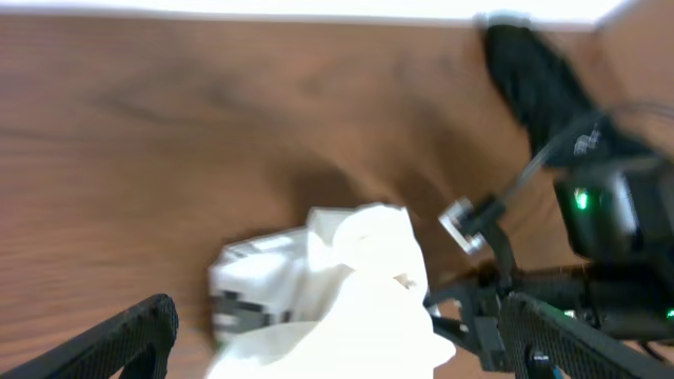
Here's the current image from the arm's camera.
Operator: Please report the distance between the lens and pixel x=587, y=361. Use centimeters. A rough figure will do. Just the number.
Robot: 6
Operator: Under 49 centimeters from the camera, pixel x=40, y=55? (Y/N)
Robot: Y
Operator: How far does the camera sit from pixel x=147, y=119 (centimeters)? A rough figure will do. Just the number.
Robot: 32
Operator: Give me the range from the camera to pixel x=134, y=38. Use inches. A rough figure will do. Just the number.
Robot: 13
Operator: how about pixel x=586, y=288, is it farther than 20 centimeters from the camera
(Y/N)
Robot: Y
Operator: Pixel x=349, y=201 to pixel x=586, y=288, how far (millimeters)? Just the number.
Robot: 217
